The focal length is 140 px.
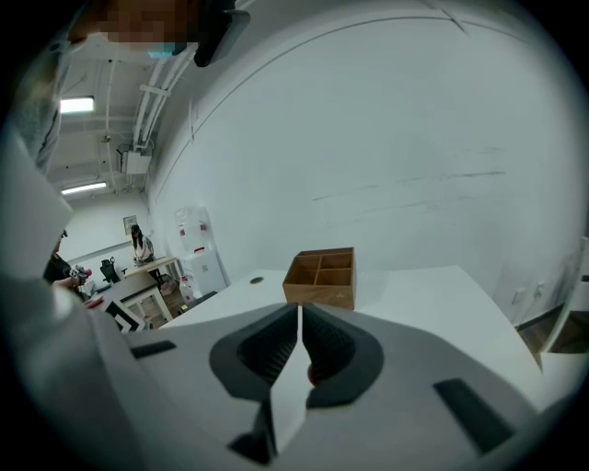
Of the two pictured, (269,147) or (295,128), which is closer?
(295,128)

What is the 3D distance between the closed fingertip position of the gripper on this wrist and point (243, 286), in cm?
55.1

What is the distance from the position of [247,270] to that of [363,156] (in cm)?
113.5

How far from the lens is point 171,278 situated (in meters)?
2.75

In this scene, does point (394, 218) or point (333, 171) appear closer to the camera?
point (394, 218)

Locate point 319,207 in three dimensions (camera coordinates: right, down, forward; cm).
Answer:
(11.4, -13.4, 71.0)

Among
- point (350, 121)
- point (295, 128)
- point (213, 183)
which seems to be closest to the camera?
point (350, 121)

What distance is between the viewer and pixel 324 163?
25.41 inches

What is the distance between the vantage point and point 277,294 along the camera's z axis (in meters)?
0.47

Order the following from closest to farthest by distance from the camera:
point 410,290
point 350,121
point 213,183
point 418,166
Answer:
1. point 410,290
2. point 418,166
3. point 350,121
4. point 213,183

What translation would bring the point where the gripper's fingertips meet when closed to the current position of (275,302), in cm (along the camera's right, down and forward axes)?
(-6.5, 17.1, 31.7)

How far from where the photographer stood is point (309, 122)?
62.4 centimetres

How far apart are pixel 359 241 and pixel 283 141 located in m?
0.69

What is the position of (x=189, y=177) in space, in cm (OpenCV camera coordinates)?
(-128.0, -66.4, 133.4)

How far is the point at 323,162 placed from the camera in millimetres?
647

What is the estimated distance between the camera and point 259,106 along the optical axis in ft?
2.40

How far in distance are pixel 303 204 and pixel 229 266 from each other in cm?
96.6

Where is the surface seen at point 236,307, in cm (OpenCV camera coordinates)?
(-21.1, 25.5, 42.1)

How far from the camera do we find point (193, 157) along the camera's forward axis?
1217 mm

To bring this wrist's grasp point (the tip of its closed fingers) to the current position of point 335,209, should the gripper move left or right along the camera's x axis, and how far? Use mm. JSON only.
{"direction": "right", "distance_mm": 194}

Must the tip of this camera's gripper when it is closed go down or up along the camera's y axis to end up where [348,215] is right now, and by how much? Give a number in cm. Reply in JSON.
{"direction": "up", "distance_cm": 13.8}

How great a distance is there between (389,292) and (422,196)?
1.481 ft

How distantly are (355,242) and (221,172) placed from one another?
3.727ft

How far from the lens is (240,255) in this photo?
1113 millimetres

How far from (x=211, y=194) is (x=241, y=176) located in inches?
18.43

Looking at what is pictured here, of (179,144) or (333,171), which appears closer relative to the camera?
(333,171)

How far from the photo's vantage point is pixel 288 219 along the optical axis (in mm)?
813
